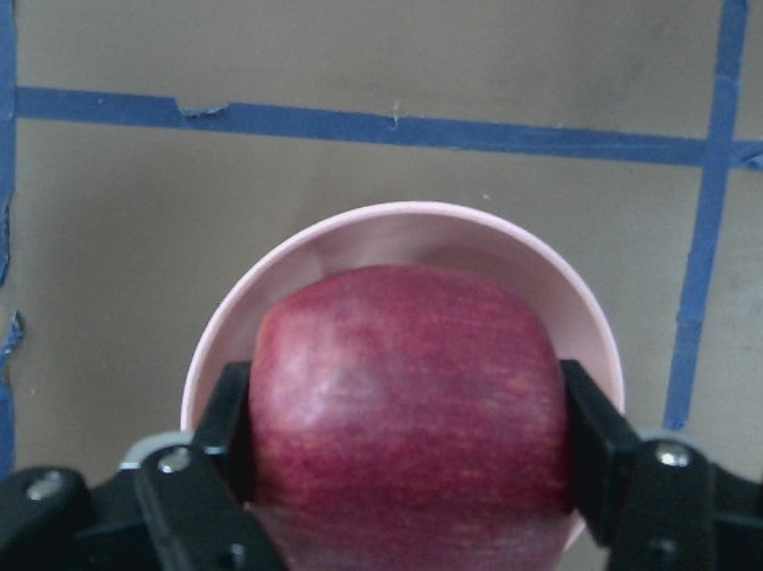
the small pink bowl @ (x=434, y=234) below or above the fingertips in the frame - Above.
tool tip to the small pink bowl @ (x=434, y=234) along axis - 6cm.
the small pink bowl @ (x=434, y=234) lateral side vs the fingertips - Right.
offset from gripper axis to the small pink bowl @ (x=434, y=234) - Right by 1cm; up by 3cm.
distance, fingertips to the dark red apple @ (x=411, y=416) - 4cm.
